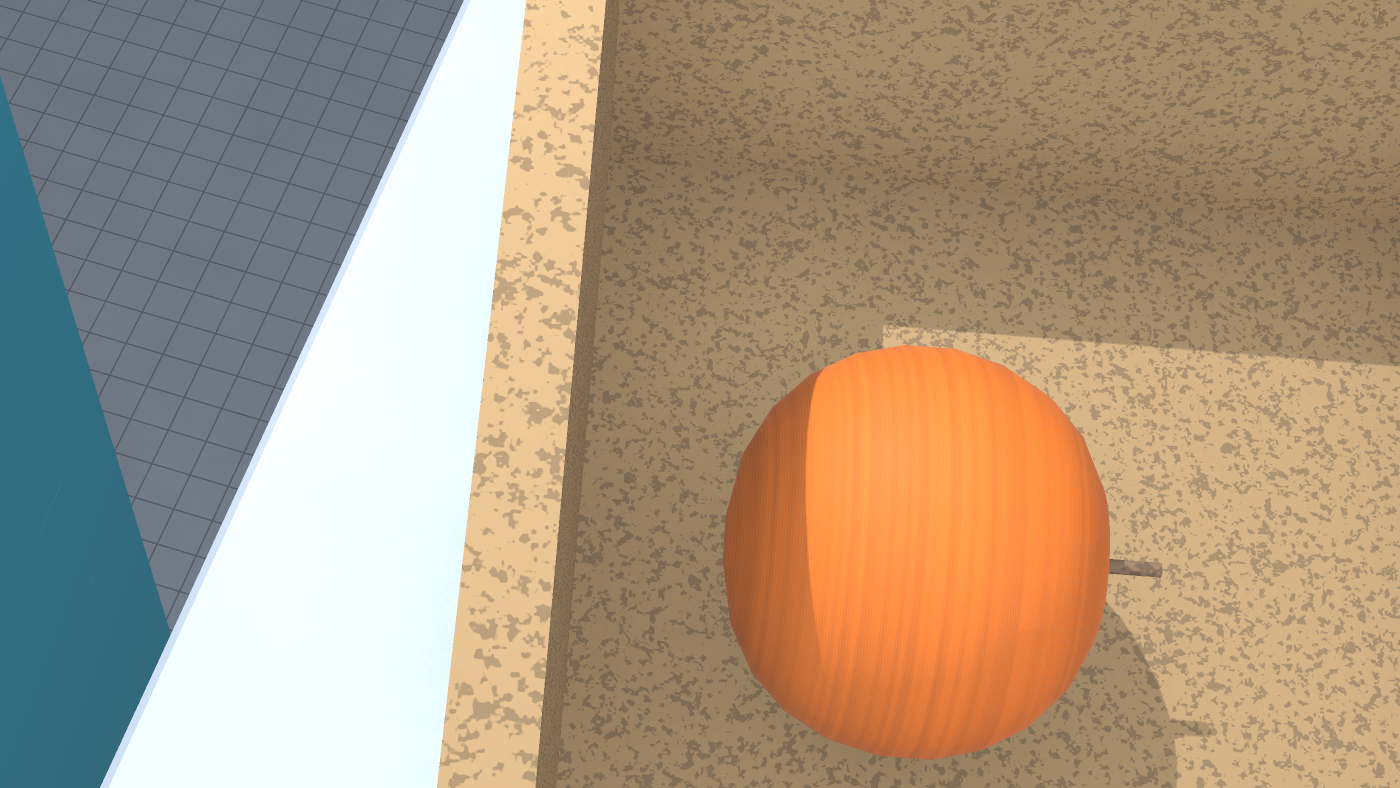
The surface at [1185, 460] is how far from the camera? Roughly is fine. 0.43 m
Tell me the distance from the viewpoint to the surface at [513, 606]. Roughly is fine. 0.22 m
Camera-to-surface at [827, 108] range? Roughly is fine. 0.44 m
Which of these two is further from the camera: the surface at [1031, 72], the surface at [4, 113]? The surface at [4, 113]
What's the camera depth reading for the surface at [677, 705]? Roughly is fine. 0.40 m
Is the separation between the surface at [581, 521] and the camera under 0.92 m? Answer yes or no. Yes
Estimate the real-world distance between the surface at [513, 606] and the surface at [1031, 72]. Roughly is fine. 0.24 m
